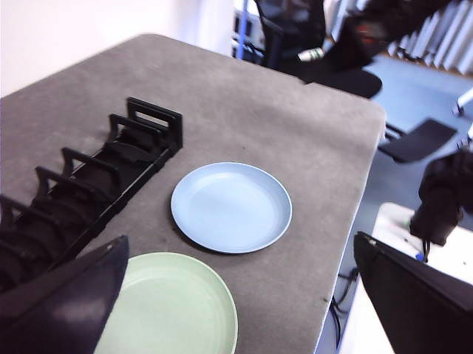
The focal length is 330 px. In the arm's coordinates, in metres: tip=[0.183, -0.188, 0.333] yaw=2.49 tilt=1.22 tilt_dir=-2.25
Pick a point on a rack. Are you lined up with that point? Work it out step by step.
Rack: pixel (89, 192)
Where the gripper would land if lowered vertically: below the image
Gap right in the image: about -0.198 m
Gap up in the image: about 0.265 m
Image right, in the arm's axes = (cos(yaw), sin(yaw)) = (cos(2.49), sin(2.49)) = (-0.795, 0.606)
Image up, in the arm's axes = (-sin(yaw), cos(yaw)) = (-0.606, -0.795)
Move = gap right * image right + gap up * image up = -0.198 * (-0.795, 0.606) + 0.265 * (-0.606, -0.795) = (-0.003, -0.331) m
Target = tip + move = (0.183, -0.188) + (-0.003, -0.331) = (0.180, -0.519) m
Distance to move = sqrt((-0.003)^2 + (-0.331)^2) = 0.331 m
Lined up (within 0.02 m)? 0.331 >= 0.02, so no
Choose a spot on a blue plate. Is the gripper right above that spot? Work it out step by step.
Blue plate: pixel (231, 207)
Where the gripper would land if lowered vertically: below the image
Gap right in the image: about 0.006 m
Gap up in the image: about 0.319 m
Image right, in the arm's axes = (cos(yaw), sin(yaw)) = (cos(2.49), sin(2.49)) = (-0.795, 0.606)
Image up, in the arm's axes = (-sin(yaw), cos(yaw)) = (-0.606, -0.795)
Move = gap right * image right + gap up * image up = 0.006 * (-0.795, 0.606) + 0.319 * (-0.606, -0.795) = (-0.198, -0.250) m
Target = tip + move = (0.183, -0.188) + (-0.198, -0.250) = (-0.015, -0.438) m
Distance to move = sqrt((-0.198)^2 + (-0.250)^2) = 0.319 m
Lined up (within 0.02 m)? 0.319 >= 0.02, so no
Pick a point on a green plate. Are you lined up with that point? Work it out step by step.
Green plate: pixel (173, 305)
Where the gripper would land if lowered vertically: below the image
Gap right in the image: about -0.065 m
Gap up in the image: about 0.140 m
Image right, in the arm's axes = (cos(yaw), sin(yaw)) = (cos(2.49), sin(2.49)) = (-0.795, 0.606)
Image up, in the arm's axes = (-sin(yaw), cos(yaw)) = (-0.606, -0.795)
Move = gap right * image right + gap up * image up = -0.065 * (-0.795, 0.606) + 0.140 * (-0.606, -0.795) = (-0.033, -0.151) m
Target = tip + move = (0.183, -0.188) + (-0.033, -0.151) = (0.150, -0.339) m
Distance to move = sqrt((-0.033)^2 + (-0.151)^2) = 0.155 m
Lined up (within 0.02 m)? 0.155 >= 0.02, so no
